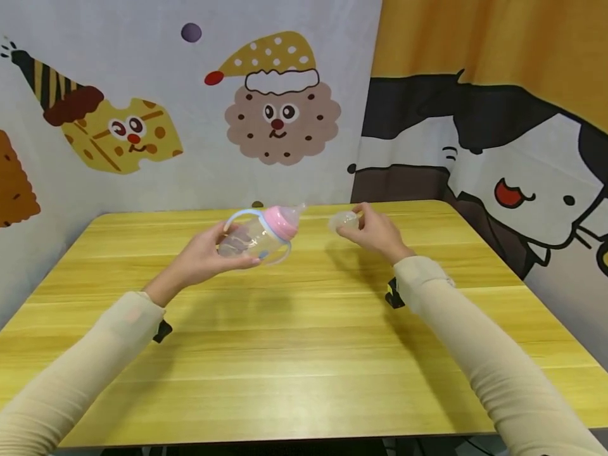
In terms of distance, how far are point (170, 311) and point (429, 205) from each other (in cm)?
74.0

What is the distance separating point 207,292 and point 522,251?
0.675m

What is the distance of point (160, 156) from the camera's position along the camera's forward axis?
70.7 centimetres

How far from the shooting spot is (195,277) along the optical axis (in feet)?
1.347

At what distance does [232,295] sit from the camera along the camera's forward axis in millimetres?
583

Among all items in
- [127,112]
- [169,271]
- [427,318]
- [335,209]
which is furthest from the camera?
[335,209]

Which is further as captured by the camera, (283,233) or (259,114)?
(259,114)

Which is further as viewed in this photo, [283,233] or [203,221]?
[203,221]

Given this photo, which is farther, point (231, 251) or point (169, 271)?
point (231, 251)

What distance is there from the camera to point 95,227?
747mm

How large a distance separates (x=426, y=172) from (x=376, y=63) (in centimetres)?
36.2

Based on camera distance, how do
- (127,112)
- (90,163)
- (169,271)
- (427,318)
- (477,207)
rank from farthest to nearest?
(477,207), (90,163), (127,112), (427,318), (169,271)

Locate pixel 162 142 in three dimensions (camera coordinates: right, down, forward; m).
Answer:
(-0.340, -0.226, 0.683)

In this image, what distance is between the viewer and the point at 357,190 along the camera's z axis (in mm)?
857

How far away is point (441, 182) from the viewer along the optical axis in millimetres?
899

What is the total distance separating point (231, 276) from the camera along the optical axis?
0.622 m

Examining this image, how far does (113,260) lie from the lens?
2.126 feet

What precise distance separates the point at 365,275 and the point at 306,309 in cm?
15.9

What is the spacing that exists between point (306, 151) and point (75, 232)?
0.634 m

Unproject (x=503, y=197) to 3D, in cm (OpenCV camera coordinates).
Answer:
(43.9, -7.6, 70.2)

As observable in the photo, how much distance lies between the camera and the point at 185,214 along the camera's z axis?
818 mm

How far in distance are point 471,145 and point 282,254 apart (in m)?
0.585

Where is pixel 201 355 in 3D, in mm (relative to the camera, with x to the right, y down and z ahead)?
(-169, 231, 472)
